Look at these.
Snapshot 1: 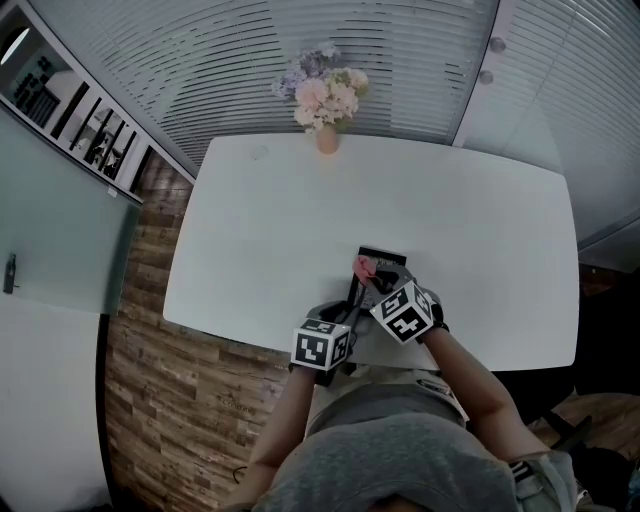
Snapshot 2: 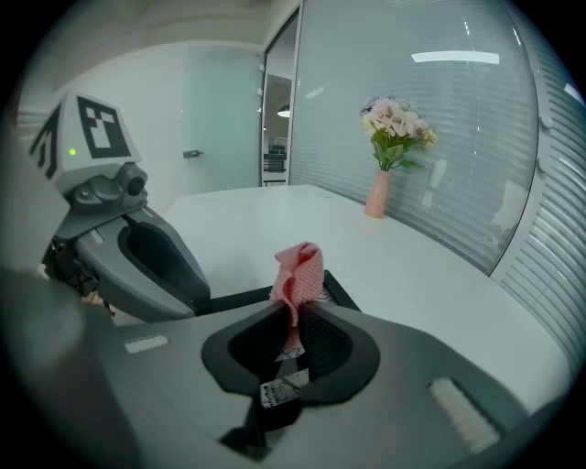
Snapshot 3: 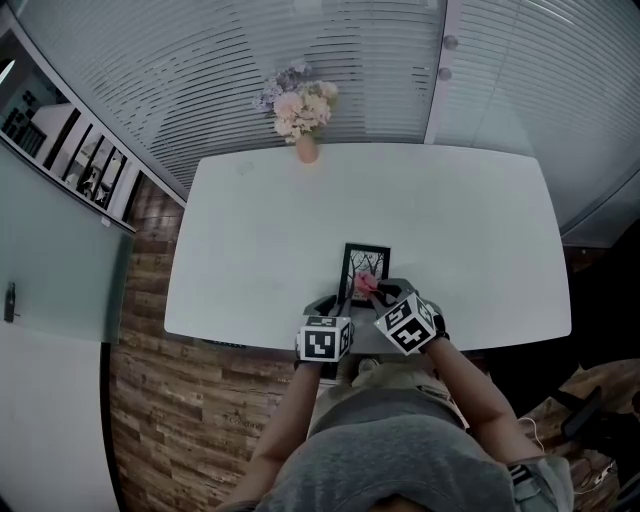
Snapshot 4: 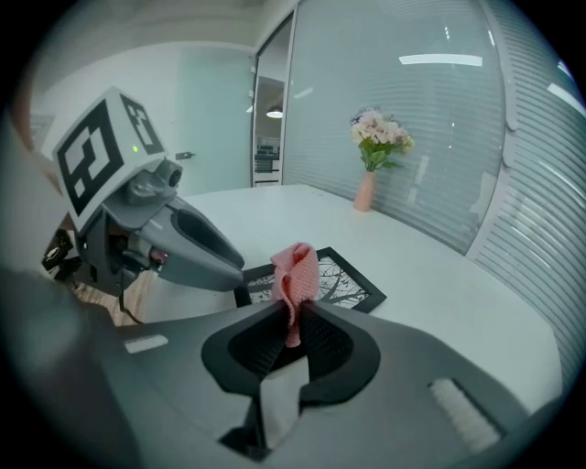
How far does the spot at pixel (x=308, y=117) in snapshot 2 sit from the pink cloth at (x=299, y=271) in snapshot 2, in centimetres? Measured point to point, the pink cloth at (x=299, y=271) in snapshot 2 and the spot at pixel (x=308, y=117) in snapshot 2 are 83.9cm apart.
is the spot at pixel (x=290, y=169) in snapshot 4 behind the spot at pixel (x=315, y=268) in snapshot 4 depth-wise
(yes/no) yes
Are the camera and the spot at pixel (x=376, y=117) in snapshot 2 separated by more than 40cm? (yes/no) no
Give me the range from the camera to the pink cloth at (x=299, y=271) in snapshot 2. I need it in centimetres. In camera coordinates, the pink cloth at (x=299, y=271) in snapshot 2 has a depth of 11.2cm.
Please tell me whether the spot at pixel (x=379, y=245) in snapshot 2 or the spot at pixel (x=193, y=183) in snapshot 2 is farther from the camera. Of the pair the spot at pixel (x=379, y=245) in snapshot 2 and the spot at pixel (x=193, y=183) in snapshot 2, the one farther out is the spot at pixel (x=193, y=183) in snapshot 2.
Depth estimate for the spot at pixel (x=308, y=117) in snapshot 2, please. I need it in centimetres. The z-distance from the camera to the spot at pixel (x=308, y=117) in snapshot 2 is 62.6cm.
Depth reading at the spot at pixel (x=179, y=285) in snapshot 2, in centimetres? The estimated depth of the spot at pixel (x=179, y=285) in snapshot 2 from the camera is 10.4cm.
